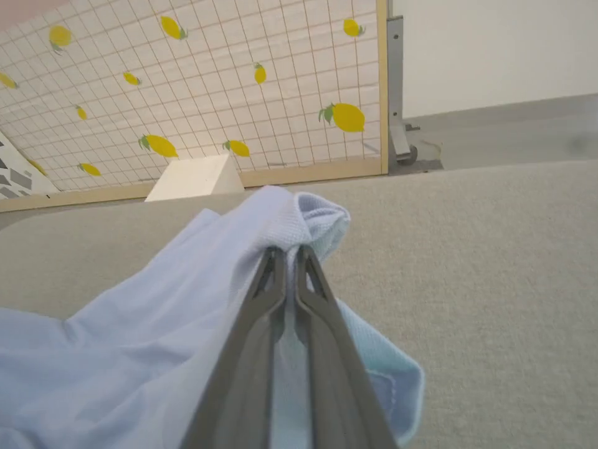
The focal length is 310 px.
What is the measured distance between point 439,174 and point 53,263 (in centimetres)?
52.5

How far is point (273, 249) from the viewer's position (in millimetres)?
99

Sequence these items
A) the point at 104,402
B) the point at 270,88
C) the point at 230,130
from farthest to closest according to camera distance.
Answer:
the point at 230,130 > the point at 270,88 > the point at 104,402

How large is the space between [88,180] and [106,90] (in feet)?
1.484

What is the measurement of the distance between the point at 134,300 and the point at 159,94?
2.417 feet

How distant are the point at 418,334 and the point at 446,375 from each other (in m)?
0.032

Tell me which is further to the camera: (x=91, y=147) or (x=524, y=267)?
(x=91, y=147)

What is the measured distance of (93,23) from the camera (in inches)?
28.04

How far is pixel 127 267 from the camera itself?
1.178 ft

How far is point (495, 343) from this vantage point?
0.226m

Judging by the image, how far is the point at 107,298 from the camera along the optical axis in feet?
0.973

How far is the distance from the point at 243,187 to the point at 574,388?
950 mm

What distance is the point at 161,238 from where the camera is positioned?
0.389m

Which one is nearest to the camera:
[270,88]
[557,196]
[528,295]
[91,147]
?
[528,295]

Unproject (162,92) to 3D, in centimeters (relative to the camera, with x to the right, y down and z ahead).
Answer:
(-38.2, -37.0, 83.6)

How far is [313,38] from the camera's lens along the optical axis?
0.706 meters

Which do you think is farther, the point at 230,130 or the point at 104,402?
the point at 230,130

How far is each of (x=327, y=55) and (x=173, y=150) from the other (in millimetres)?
564

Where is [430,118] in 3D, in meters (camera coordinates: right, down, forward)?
(0.417, -0.336, 1.007)

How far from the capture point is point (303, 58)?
2.424 feet

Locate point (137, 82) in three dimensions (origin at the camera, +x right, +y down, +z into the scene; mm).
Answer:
(-444, -394, 818)

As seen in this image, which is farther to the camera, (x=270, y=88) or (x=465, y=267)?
(x=270, y=88)

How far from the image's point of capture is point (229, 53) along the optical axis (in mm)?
745
